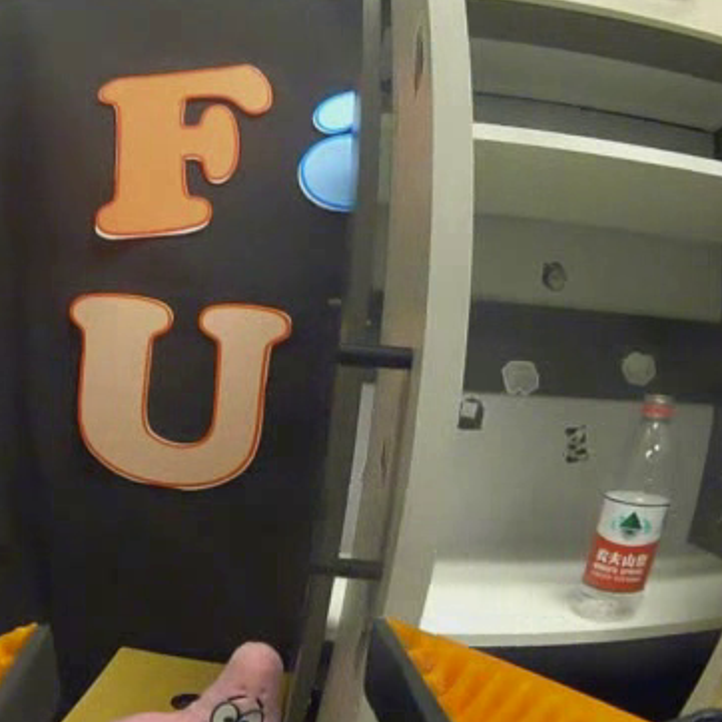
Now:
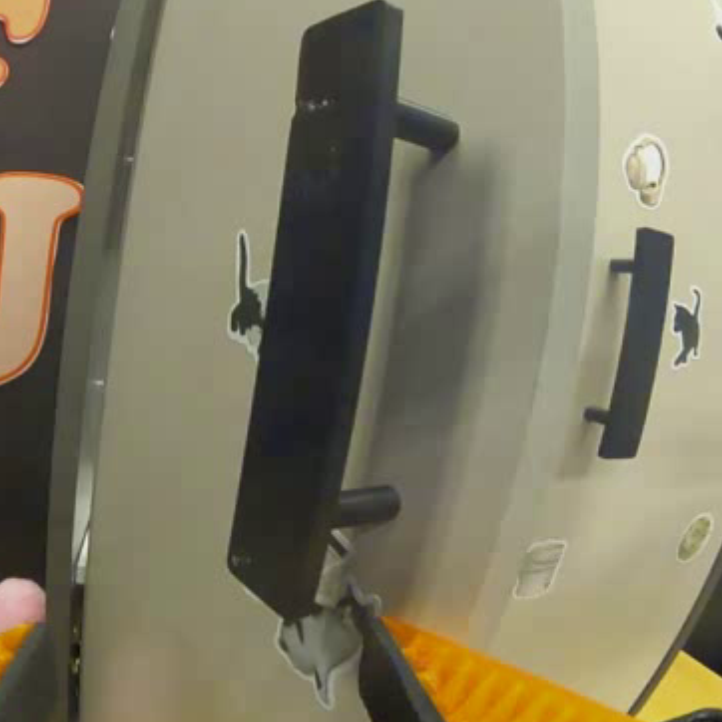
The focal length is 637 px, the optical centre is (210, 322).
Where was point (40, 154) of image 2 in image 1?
[247, 286]
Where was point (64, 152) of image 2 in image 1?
[269, 285]
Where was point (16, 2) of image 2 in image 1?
[209, 143]
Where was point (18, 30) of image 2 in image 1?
[215, 171]
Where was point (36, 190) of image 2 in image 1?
[249, 320]
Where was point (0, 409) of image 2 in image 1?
[223, 508]
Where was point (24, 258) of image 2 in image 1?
[239, 378]
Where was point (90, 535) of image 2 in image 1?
[342, 612]
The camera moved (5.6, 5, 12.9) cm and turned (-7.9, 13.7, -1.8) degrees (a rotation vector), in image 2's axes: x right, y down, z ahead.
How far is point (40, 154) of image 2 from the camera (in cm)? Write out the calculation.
Same point in image 1: (247, 286)
Lens distortion: too large to triangulate
Estimated depth ≈ 75.1 cm
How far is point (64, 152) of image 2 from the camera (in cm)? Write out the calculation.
Same point in image 1: (269, 285)
Lens distortion: too large to triangulate
Estimated depth ≈ 75.2 cm
